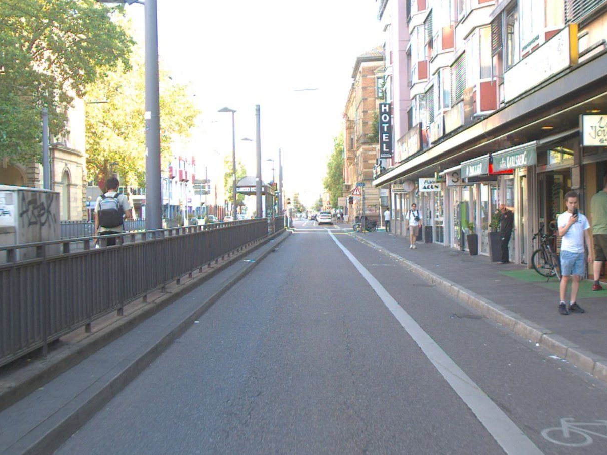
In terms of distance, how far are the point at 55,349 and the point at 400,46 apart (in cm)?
3781

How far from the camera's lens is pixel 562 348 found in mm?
9342

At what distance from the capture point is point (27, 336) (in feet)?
22.0

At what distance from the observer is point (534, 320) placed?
1060cm

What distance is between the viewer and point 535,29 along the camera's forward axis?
17.4 metres

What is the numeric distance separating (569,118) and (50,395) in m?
12.8

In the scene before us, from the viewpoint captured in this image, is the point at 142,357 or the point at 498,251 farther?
the point at 498,251

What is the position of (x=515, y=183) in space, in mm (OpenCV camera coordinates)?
(5591, -1115, 21202)

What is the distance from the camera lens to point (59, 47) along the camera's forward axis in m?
45.4

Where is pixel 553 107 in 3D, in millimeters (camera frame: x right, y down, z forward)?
(4541, -2079, 14581)

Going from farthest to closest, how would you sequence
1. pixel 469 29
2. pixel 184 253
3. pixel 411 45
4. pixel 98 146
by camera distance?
pixel 98 146 > pixel 411 45 > pixel 469 29 > pixel 184 253

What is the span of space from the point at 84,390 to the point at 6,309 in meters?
0.84

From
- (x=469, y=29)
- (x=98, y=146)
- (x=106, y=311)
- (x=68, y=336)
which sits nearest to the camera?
(x=68, y=336)

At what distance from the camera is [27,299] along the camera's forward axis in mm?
6719

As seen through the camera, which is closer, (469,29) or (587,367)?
(587,367)

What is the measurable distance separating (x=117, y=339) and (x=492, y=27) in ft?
55.9

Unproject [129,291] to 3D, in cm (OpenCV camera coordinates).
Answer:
(-220, 77, 1036)

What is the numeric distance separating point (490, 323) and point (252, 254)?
14.8 meters

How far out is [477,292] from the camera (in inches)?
566

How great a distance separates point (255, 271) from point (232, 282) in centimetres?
370

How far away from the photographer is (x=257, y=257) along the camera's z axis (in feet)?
80.8

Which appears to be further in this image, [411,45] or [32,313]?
[411,45]

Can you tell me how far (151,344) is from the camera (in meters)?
8.62
